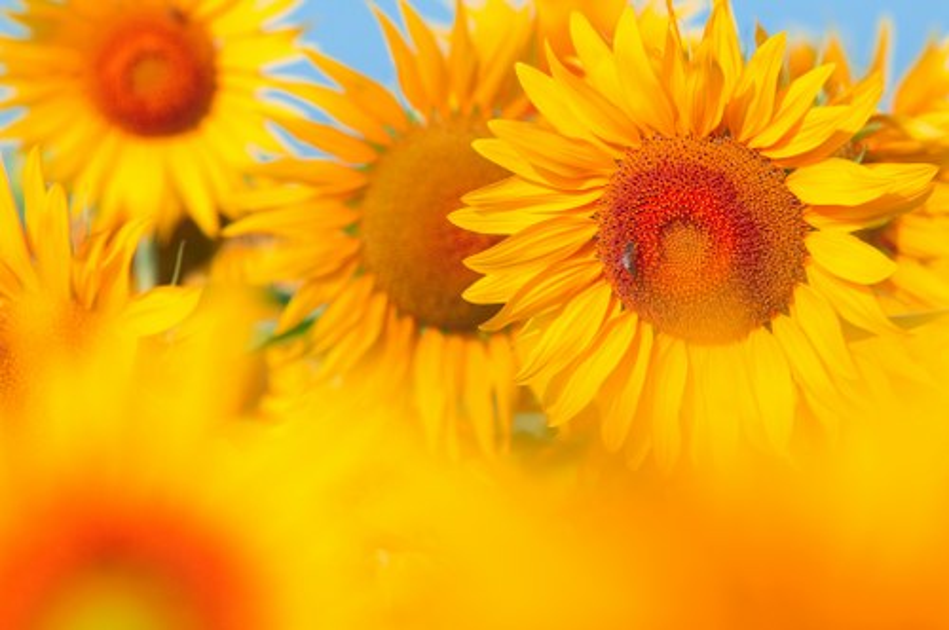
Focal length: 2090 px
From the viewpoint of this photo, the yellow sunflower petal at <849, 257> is seventy-eight centimetres away.
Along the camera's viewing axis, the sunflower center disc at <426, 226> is eighty-eight centimetres out.
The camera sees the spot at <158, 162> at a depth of one hundred fourteen centimetres.
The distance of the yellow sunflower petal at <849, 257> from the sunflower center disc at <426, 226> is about nineteen centimetres.
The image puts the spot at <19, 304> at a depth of eighty-one centimetres.
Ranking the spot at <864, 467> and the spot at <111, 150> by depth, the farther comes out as the spot at <111, 150>.
